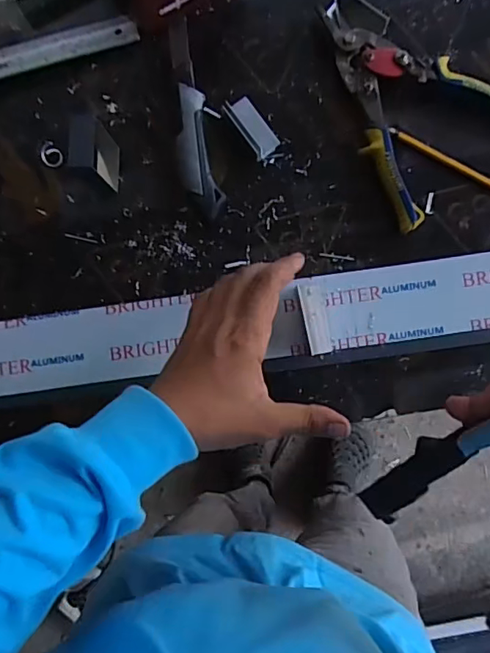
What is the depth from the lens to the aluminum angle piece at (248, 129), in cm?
51.4
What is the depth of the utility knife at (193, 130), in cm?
51.2
